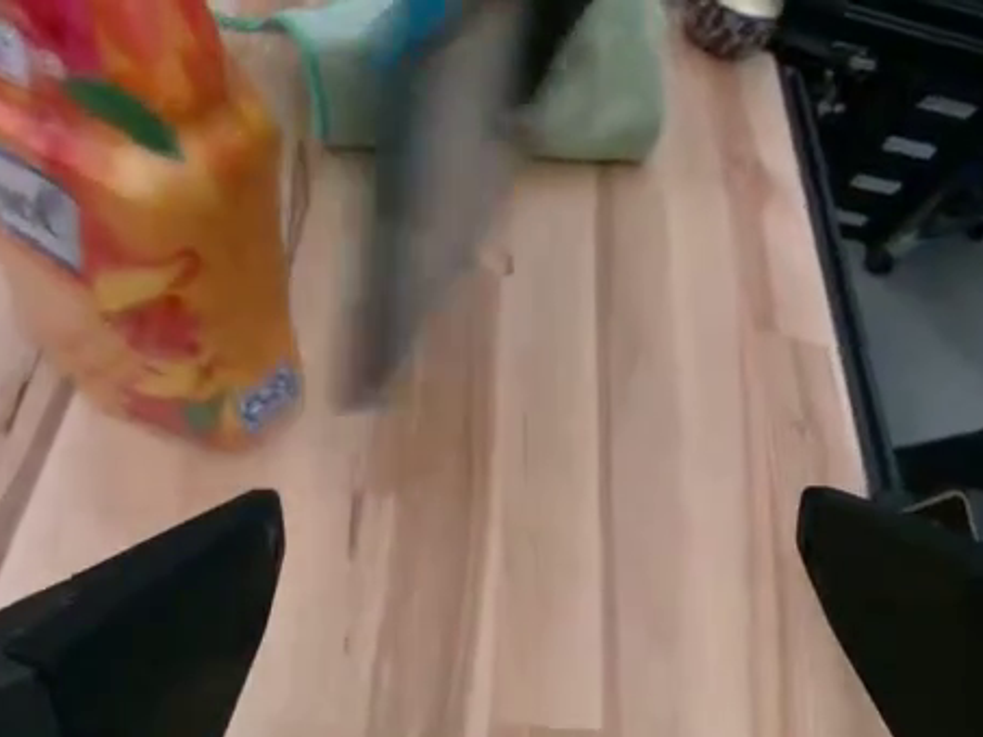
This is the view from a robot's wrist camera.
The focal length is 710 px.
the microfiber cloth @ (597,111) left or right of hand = right
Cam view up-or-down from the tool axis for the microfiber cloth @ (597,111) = up
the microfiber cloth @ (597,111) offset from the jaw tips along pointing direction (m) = 0.341
